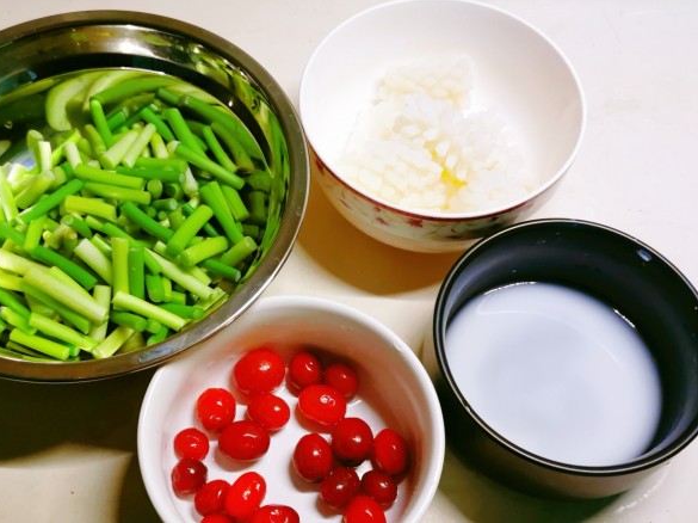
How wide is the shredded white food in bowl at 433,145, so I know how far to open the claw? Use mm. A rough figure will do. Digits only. 83
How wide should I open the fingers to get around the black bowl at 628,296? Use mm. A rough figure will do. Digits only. 114
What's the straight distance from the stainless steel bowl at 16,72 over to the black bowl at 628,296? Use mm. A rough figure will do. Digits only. 285
